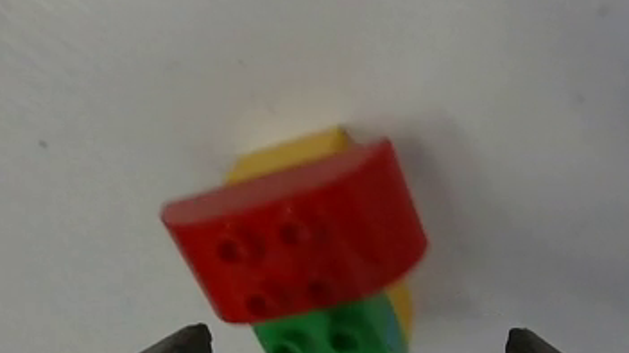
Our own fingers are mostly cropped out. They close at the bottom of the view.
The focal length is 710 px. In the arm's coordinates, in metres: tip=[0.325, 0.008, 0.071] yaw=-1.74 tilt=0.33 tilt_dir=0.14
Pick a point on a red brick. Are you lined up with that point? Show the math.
Red brick: pixel (298, 244)
Where the gripper would land: (369, 279)
Error right in the image ≈ -0.017 m
Error up in the image ≈ 0.009 m
Image right, in the arm's axes = (cos(yaw), sin(yaw)) = (cos(-1.74), sin(-1.74)) = (-0.168, -0.986)
Image up, in the arm's axes = (-sin(yaw), cos(yaw)) = (0.986, -0.168)
Move = error right * image right + error up * image up = -0.017 * (-0.168, -0.986) + 0.009 * (0.986, -0.168) = (0.012, 0.015) m
Target = tip + move = (0.325, 0.008) + (0.012, 0.015) = (0.337, 0.023) m
Length of the move = sqrt(0.012^2 + 0.015^2) = 0.019 m
Lined up (within 0.02 m)? 0.019 < 0.02, so yes
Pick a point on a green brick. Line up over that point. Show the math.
Green brick: pixel (334, 352)
Where the gripper would land: (369, 279)
Error right in the image ≈ -0.010 m
Error up in the image ≈ -0.021 m
Image right, in the arm's axes = (cos(yaw), sin(yaw)) = (cos(-1.74), sin(-1.74)) = (-0.168, -0.986)
Image up, in the arm's axes = (-sin(yaw), cos(yaw)) = (0.986, -0.168)
Move = error right * image right + error up * image up = -0.010 * (-0.168, -0.986) + (-0.021) * (0.986, -0.168) = (-0.019, 0.013) m
Target = tip + move = (0.325, 0.008) + (-0.019, 0.013) = (0.306, 0.021) m
Length of the move = sqrt((-0.019)^2 + 0.013^2) = 0.023 m
Lined up before the move (within 0.02 m)? 0.023 >= 0.02, so no
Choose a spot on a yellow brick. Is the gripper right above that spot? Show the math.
Yellow brick: pixel (294, 154)
Where the gripper would land: (369, 279)
Error right in the image ≈ -0.023 m
Error up in the image ≈ 0.018 m
Image right, in the arm's axes = (cos(yaw), sin(yaw)) = (cos(-1.74), sin(-1.74)) = (-0.168, -0.986)
Image up, in the arm's axes = (-sin(yaw), cos(yaw)) = (0.986, -0.168)
Move = error right * image right + error up * image up = -0.023 * (-0.168, -0.986) + 0.018 * (0.986, -0.168) = (0.022, 0.020) m
Target = tip + move = (0.325, 0.008) + (0.022, 0.020) = (0.347, 0.028) m
Length of the move = sqrt(0.022^2 + 0.020^2) = 0.030 m
Lined up (within 0.02 m)? 0.030 >= 0.02, so no
